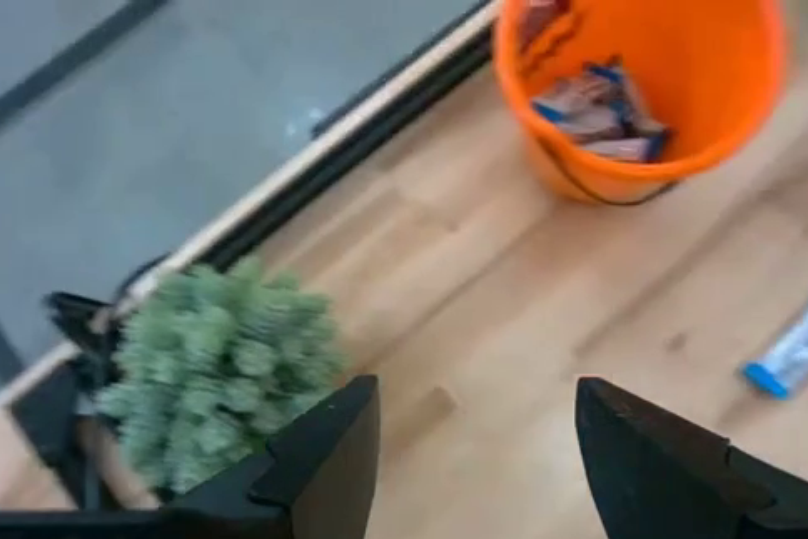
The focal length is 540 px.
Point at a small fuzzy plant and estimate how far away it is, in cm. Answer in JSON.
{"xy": [227, 357], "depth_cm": 31.1}
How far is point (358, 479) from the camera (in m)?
0.086
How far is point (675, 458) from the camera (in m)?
0.071
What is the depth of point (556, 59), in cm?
41.7
